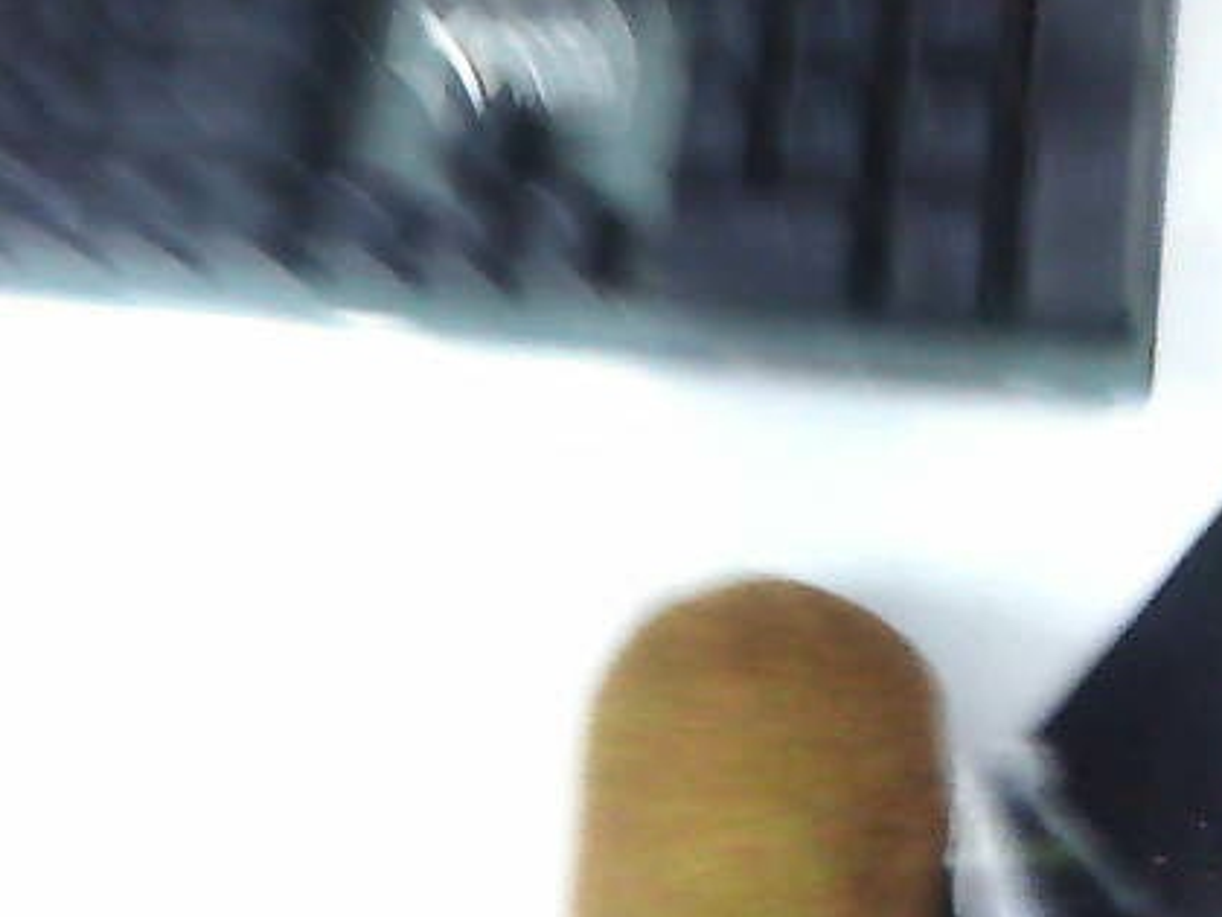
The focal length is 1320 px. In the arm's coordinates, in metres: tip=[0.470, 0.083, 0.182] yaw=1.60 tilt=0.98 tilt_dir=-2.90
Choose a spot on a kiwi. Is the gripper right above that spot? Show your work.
Kiwi: at (760, 772)
Where the gripper would land: (717, 807)
Offset right in the picture ≈ 0.005 m
Offset up in the picture ≈ 0.005 m
Picture right, in the arm's axes = (cos(yaw), sin(yaw)) = (cos(1.60), sin(1.60)) = (-0.029, 1.000)
Picture up, in the arm's axes = (-sin(yaw), cos(yaw)) = (-1.000, -0.029)
Move = offset right * picture right + offset up * picture up = 0.005 * (-0.029, 1.000) + 0.005 * (-1.000, -0.029) = (-0.005, 0.005) m
New position = tip + move = (0.470, 0.083) + (-0.005, 0.005) = (0.465, 0.088) m
Length of the move = sqrt((-0.005)^2 + 0.005^2) = 0.007 m
Lined up (within 0.02 m)? 0.007 < 0.02, so yes
